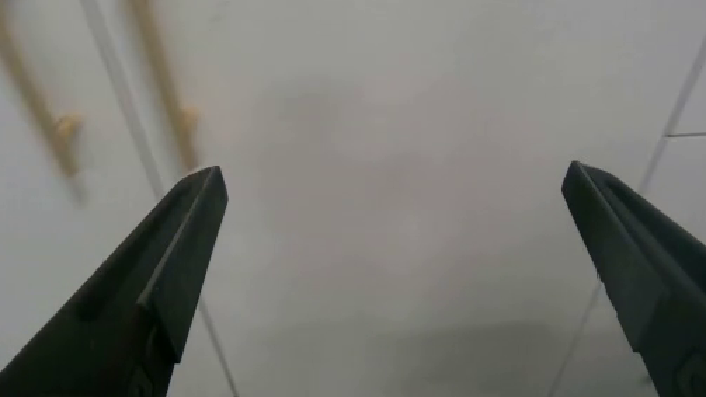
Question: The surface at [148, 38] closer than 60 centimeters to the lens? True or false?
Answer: True

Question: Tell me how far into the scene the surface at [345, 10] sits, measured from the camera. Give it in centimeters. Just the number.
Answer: 26.6

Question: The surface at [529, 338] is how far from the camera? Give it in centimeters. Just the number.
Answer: 51.3

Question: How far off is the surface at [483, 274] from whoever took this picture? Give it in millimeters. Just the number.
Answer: 431

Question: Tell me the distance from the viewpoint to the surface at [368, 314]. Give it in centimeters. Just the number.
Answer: 46.1

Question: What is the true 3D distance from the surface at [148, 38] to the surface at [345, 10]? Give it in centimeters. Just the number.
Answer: 11.6

